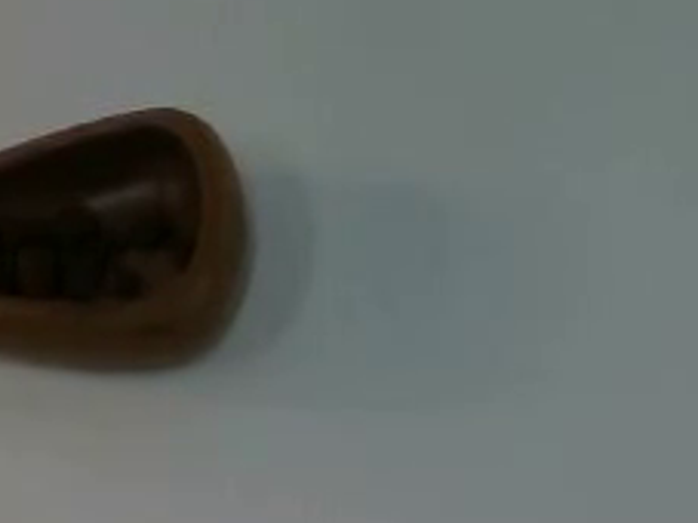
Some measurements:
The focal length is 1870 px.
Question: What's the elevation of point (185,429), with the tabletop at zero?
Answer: around 0 mm

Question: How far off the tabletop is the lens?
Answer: around 386 mm

